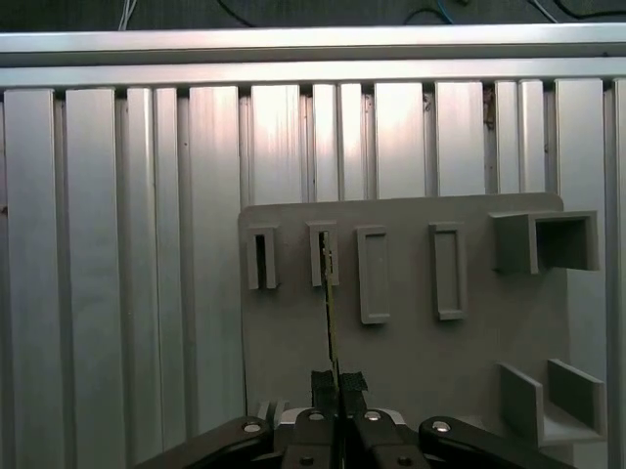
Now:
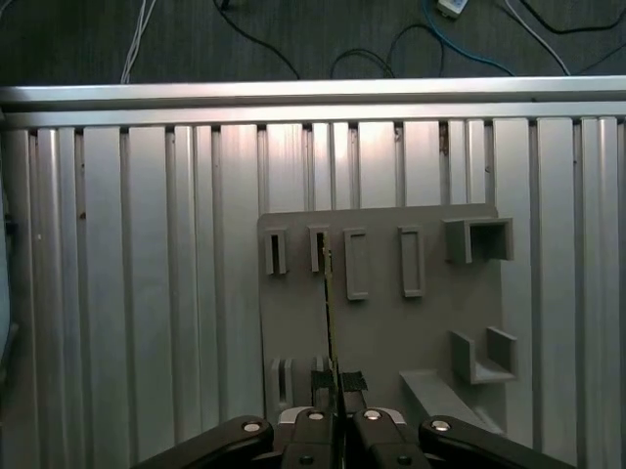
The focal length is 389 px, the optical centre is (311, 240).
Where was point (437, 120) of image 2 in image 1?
[481, 81]
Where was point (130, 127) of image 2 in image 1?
[67, 90]
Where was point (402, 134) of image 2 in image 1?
[433, 100]
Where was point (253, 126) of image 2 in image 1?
[234, 89]
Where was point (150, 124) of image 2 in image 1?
[93, 86]
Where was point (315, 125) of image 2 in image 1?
[317, 88]
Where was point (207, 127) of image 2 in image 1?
[172, 90]
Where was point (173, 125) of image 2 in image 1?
[125, 87]
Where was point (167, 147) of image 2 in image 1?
[118, 117]
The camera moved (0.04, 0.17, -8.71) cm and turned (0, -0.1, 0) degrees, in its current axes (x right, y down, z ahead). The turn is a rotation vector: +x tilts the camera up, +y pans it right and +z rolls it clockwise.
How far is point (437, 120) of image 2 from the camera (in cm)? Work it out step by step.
In image 1: (481, 81)
Lens distortion: small
With the camera's turn undone = (481, 81) rotated by (0, 0.1, 0) degrees = (482, 81)
Parallax in x = 482 - 437 = 45 px
Pixels from centre = 482 - 311 = 171 px
Depth = (focal length · move right - pixels from centre · move ahead) / parallax = (389 · 0.04 - 171 · (-8.71)) / 45 = (15.56 - (-1489.41)) / 45 = 1504.97 / 45 = 33.4 cm
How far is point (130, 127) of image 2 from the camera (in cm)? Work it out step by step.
In image 1: (67, 90)
Lens distortion: small
With the camera's turn undone = (67, 90) rotated by (0, 0.1, 0) degrees = (68, 90)
Parallax in x = 68 - 130 = -62 px
Pixels from centre = 68 - 311 = -243 px
Depth = (focal length · move right - pixels from centre · move ahead) / parallax = (389 · 0.04 - (-243) · (-8.71)) / (-62) = (15.56 - 2116.53) / (-62) = -2100.97 / (-62) = 33.9 cm
